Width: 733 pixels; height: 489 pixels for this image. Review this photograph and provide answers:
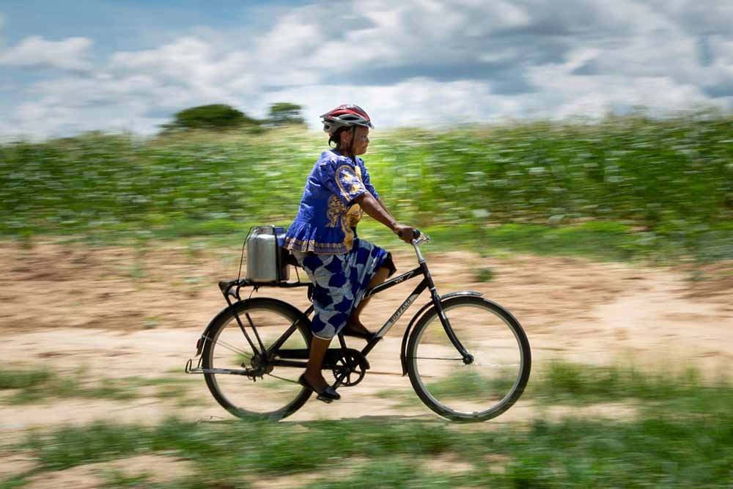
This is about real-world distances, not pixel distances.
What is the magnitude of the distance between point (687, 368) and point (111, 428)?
4109 millimetres

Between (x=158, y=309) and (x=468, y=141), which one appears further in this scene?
(x=468, y=141)

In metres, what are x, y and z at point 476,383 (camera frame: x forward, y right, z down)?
(5.57, 0.73, 0.92)

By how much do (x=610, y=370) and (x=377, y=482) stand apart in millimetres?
2731

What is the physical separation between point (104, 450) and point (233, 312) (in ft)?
3.99

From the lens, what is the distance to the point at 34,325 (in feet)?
29.9

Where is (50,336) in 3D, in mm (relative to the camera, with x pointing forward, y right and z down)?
(8609, -3215, 934)

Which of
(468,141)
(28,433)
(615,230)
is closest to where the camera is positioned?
(28,433)

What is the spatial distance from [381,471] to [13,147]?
16.8m

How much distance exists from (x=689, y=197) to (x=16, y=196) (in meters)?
12.5

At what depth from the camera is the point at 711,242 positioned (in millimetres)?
10930

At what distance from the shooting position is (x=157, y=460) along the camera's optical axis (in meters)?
4.68

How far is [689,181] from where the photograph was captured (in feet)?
44.4

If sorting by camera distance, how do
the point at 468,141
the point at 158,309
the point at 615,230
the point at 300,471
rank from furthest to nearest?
1. the point at 468,141
2. the point at 615,230
3. the point at 158,309
4. the point at 300,471

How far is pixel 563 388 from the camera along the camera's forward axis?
19.6ft

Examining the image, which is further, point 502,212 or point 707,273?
point 502,212

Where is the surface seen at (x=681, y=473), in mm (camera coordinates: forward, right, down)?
(4113, 1533, 1117)

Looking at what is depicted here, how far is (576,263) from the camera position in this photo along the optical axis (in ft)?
34.7

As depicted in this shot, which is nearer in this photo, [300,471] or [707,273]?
[300,471]

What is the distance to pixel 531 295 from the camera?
9.35m

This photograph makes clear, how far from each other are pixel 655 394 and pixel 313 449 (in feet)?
8.08

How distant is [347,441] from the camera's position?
15.8 feet

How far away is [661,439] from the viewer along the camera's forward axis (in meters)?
4.57
